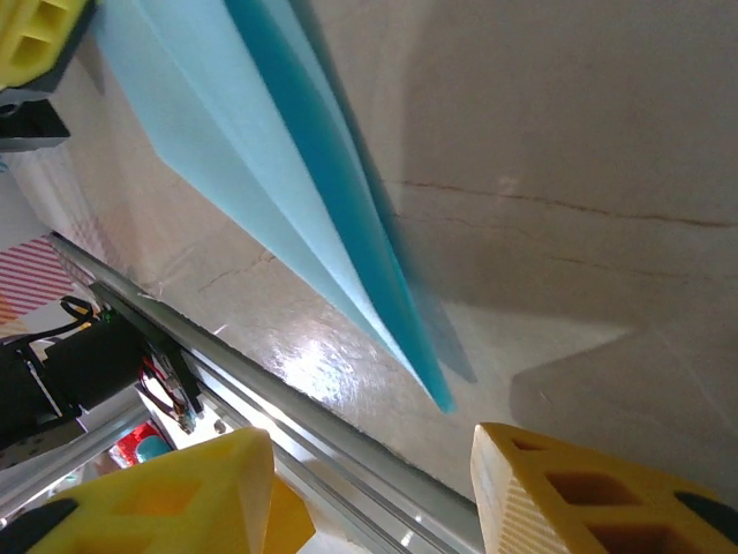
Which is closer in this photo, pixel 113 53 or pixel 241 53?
pixel 241 53

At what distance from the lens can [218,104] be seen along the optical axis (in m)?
0.117

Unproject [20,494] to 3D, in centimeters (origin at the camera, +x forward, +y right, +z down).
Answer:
(53.3, -40.8, 25.6)

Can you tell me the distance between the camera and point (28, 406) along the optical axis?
314 mm

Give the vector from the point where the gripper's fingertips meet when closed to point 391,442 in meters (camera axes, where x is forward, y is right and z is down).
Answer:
(0.051, 0.007, 0.017)

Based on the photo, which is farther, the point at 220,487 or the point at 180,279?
the point at 180,279

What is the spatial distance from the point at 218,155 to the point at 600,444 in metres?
0.119

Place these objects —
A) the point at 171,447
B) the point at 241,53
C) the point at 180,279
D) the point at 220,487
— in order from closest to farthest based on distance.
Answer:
the point at 220,487 < the point at 241,53 < the point at 180,279 < the point at 171,447

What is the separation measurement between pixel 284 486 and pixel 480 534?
165 millimetres

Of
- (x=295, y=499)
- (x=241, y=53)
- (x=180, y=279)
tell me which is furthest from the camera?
(x=295, y=499)

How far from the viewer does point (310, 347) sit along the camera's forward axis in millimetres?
153

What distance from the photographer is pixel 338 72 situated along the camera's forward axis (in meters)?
0.083

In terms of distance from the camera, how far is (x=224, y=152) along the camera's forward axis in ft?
0.421

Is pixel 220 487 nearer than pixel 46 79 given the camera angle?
Yes

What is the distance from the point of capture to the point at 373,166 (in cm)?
8.9

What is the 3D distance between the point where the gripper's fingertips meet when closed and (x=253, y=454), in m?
0.025

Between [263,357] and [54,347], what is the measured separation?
0.836ft

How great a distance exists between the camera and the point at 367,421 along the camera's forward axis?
14.9 centimetres

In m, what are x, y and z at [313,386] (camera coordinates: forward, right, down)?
(0.168, -0.019, 0.040)

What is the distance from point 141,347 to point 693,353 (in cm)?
38.2

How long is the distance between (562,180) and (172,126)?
12.6 cm

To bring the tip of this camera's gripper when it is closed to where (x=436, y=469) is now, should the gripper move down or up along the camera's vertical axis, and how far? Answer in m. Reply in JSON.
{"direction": "down", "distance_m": 0.020}

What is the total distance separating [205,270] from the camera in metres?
0.191

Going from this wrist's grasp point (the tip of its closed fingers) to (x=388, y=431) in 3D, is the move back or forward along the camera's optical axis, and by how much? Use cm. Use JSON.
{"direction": "forward", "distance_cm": 4.8}

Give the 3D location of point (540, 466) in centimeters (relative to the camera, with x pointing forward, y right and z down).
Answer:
(7.1, 2.8, 3.0)

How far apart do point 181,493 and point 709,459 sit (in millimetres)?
82

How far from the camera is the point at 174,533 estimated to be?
0.057 m
